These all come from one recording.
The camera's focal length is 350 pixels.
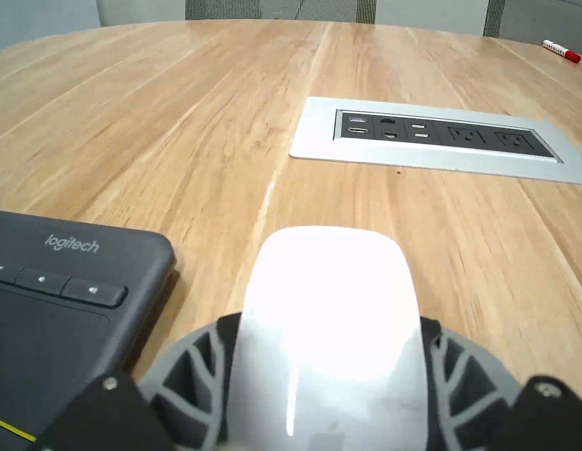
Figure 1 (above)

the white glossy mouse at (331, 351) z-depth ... 3.8 inches
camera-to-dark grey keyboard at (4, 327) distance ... 4.6 inches
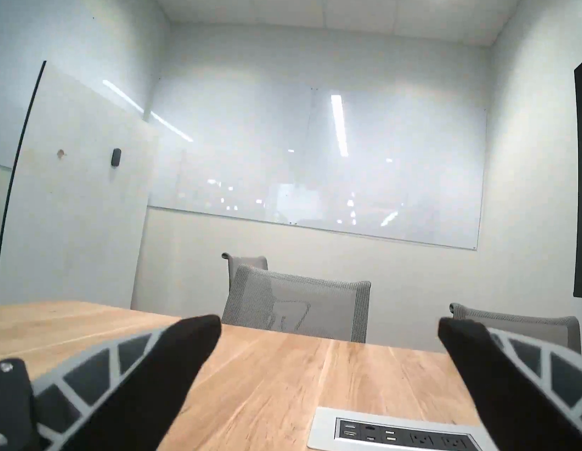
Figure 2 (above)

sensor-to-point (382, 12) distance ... 103.3 inches
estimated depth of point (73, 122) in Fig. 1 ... 11.8 inches
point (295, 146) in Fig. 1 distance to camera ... 10.0 inches
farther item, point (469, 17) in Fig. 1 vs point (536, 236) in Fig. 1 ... Point (469, 17) in Fig. 1
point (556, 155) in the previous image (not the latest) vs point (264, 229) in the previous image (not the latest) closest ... Point (264, 229) in the previous image (not the latest)
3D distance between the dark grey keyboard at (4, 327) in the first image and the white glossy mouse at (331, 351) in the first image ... 4.8 inches
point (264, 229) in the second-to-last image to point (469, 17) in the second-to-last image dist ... 101.3 inches
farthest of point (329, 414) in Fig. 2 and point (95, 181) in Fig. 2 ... Point (95, 181) in Fig. 2
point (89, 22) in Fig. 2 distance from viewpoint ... 91.6 inches
